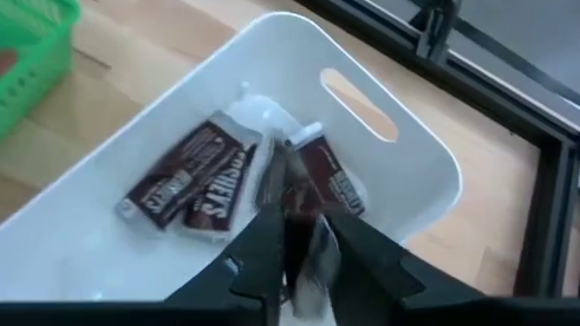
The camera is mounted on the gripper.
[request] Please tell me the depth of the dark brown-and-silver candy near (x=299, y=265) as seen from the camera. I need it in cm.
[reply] 9.7
